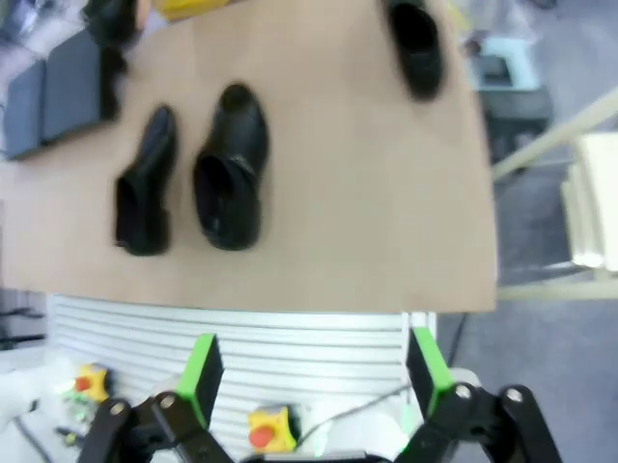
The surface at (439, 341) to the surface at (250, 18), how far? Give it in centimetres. Taking depth into account, the surface at (439, 341) and the surface at (250, 18) are 123.0 cm apart.
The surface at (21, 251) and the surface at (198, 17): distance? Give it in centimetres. The distance separating the surface at (21, 251) and the surface at (198, 17) is roughly 72.1 cm.
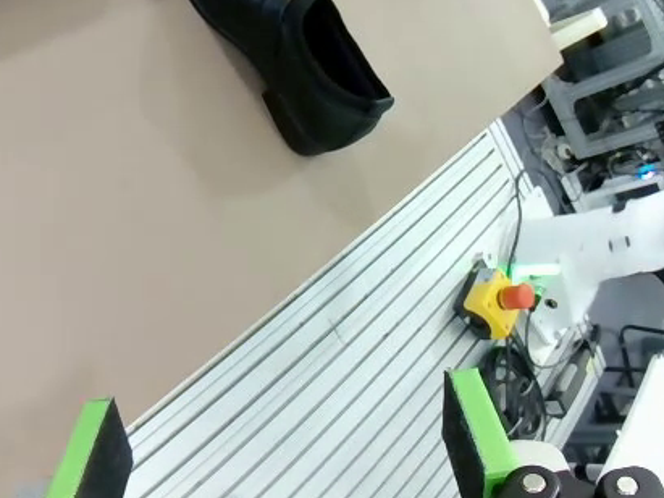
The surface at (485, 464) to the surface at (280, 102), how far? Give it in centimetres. Taking depth into account, the surface at (485, 464) and the surface at (280, 102) are 43.5 cm apart.
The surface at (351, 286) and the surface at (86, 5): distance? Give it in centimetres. The distance separating the surface at (351, 286) and the surface at (86, 5) is roughly 45.6 cm.
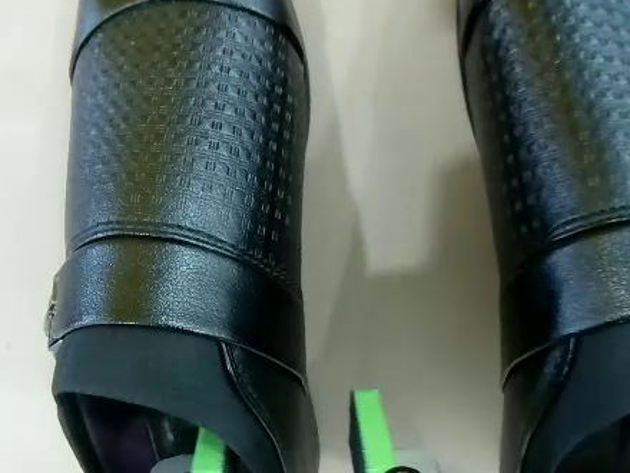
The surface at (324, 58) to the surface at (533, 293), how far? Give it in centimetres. Taking depth into account, the surface at (324, 58) and the surface at (533, 293) are 11.0 cm apart.
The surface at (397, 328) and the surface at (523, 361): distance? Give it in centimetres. The distance separating the surface at (397, 328) and the surface at (523, 361) is roughly 8.4 cm.
